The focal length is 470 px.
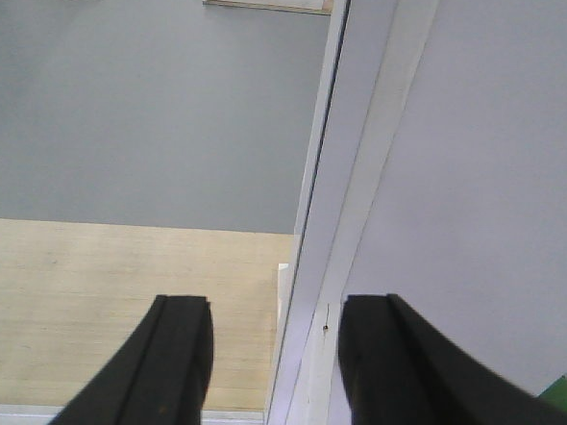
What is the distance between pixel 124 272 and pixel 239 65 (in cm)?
117.4

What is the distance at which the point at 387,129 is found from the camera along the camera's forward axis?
42.6 centimetres

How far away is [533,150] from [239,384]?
88.1cm

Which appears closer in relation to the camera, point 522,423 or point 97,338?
point 522,423

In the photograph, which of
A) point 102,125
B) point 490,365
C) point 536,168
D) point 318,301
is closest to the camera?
point 536,168

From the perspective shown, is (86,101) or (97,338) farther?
(86,101)

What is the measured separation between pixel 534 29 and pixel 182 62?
75.78 inches

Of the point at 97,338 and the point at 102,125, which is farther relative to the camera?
the point at 102,125

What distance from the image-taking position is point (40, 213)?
4.712 ft

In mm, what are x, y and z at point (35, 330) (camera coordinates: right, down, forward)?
(-604, 286, 1176)

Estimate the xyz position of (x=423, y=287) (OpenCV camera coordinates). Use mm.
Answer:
(174, 94, 603)

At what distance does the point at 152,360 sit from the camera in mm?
91

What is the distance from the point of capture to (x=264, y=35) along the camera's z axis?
2.33m

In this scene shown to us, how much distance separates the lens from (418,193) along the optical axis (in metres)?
0.49

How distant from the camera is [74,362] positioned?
1.13 m

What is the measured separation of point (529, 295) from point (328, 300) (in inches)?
10.04

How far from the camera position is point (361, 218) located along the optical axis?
511 mm

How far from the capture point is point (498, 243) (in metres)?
0.55

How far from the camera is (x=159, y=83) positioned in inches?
77.69

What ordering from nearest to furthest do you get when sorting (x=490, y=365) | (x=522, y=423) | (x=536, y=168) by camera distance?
(x=522, y=423) < (x=536, y=168) < (x=490, y=365)

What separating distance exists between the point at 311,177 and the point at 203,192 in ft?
3.70

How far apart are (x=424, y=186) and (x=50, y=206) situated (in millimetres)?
1296

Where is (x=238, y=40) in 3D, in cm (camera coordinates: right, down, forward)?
(-21.3, -82.2, 227.4)
